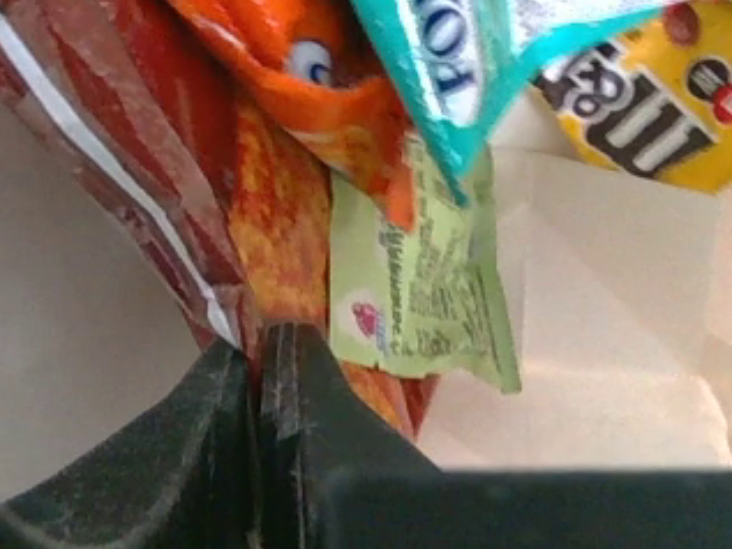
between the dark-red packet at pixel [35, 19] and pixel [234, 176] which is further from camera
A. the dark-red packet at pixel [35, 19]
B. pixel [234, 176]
B
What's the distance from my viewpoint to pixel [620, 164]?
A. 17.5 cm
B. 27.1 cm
B
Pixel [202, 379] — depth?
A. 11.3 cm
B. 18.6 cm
A
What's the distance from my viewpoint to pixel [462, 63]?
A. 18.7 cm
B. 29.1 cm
A
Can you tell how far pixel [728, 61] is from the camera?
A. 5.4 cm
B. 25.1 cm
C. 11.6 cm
B
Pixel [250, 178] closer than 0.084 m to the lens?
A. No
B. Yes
A
